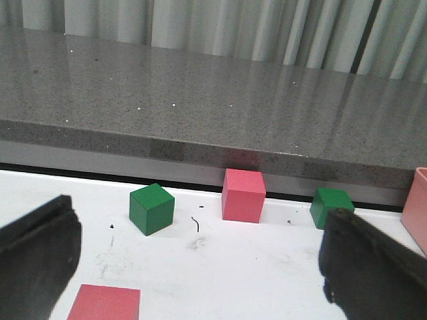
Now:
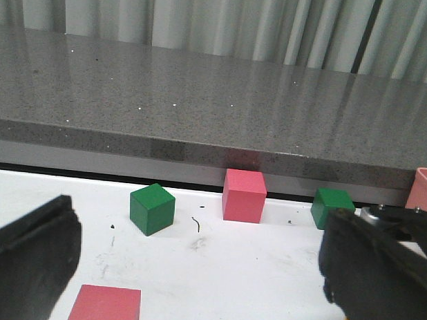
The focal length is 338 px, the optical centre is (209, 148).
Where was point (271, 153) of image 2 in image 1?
[270, 153]
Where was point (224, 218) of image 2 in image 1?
[224, 218]
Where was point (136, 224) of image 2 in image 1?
[135, 224]
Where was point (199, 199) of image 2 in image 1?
[198, 199]
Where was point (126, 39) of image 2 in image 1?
[126, 39]
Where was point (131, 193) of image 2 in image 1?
[130, 193]
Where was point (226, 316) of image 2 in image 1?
[226, 316]
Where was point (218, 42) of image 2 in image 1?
[218, 42]
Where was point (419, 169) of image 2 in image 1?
[418, 169]
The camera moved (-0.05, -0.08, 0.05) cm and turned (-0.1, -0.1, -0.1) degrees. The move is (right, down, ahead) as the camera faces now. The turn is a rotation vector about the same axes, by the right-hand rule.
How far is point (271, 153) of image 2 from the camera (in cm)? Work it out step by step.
Same point in image 1: (270, 153)
Lens distortion: small
Without the rotation = (270, 153) rotated by (0.1, 0.1, 0.1) degrees = (271, 153)
Parallax in x = 271 − 271 = 0 px, too small to triangulate
Depth ≈ 56.1 cm
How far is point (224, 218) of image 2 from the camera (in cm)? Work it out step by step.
Same point in image 1: (224, 218)
Lens distortion: small
Without the rotation = (224, 218) rotated by (0.1, 0.1, 0.1) degrees = (224, 217)
Parallax in y = 217 − 218 = -1 px, too small to triangulate
Depth ≈ 54.0 cm
